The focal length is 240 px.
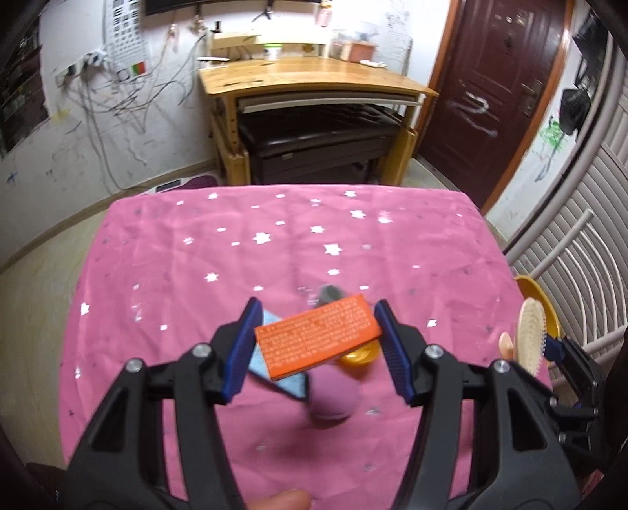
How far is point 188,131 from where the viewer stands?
1188 mm

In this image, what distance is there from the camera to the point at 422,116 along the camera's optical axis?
1624 mm

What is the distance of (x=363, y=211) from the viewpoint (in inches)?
11.78

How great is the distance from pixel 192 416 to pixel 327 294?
0.134m

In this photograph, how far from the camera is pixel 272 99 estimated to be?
2.441 ft

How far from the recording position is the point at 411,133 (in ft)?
3.927

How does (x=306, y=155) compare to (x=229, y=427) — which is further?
(x=306, y=155)

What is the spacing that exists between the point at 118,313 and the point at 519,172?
5.994 ft

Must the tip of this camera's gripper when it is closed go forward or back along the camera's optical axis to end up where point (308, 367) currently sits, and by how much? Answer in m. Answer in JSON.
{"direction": "back", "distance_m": 0.039}

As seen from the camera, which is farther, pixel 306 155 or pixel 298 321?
pixel 306 155

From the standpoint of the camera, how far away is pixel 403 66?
4.883 ft

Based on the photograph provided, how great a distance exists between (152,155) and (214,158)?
1.418 feet

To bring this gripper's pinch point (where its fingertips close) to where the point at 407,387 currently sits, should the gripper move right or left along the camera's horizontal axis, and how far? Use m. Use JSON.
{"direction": "right", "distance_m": 0.028}

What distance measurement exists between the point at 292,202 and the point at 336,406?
0.230 meters

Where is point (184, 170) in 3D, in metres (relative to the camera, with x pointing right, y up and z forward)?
(-0.887, 0.510, 1.372)

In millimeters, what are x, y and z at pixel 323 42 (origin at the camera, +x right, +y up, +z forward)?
(35, 1272, 1094)

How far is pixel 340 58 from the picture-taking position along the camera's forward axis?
3.859 ft

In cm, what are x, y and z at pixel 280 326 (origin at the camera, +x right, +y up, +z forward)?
(-1.6, -3.4, 9.9)

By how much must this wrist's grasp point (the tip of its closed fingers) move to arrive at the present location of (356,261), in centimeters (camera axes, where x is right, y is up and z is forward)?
(4.0, 2.1, 12.2)

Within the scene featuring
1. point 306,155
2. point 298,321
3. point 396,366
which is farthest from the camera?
point 306,155

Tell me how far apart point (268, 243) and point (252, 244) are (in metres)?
0.017

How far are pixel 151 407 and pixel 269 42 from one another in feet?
4.968

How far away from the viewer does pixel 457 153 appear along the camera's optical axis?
1527mm

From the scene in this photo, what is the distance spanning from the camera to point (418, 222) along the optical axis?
0.992 feet

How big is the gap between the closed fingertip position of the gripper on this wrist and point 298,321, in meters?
0.031

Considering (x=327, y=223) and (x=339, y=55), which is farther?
(x=339, y=55)

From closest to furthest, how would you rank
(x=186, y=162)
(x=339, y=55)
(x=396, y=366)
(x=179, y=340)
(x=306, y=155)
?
1. (x=396, y=366)
2. (x=179, y=340)
3. (x=306, y=155)
4. (x=339, y=55)
5. (x=186, y=162)
